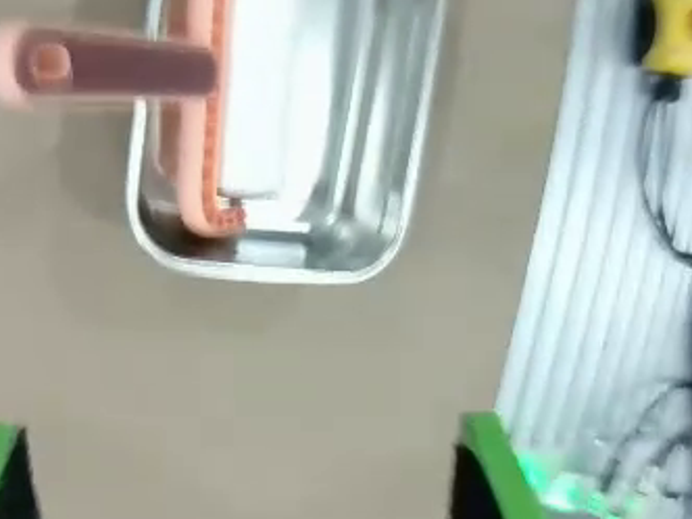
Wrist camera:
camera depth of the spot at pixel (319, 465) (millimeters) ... 429
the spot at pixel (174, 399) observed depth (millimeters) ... 382
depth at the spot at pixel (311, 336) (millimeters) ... 403
